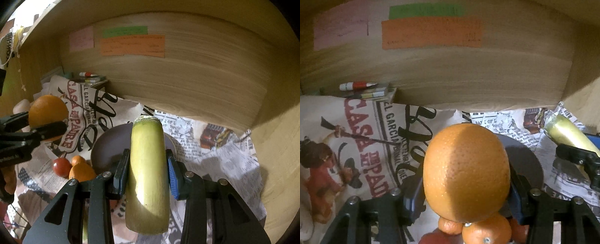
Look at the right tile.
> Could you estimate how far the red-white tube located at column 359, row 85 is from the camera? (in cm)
27.0cm
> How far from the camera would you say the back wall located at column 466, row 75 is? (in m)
0.327m
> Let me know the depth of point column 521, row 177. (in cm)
8.6cm
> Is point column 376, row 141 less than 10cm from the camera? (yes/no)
no
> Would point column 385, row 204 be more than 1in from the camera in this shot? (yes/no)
yes
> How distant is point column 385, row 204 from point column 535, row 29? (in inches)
16.3in
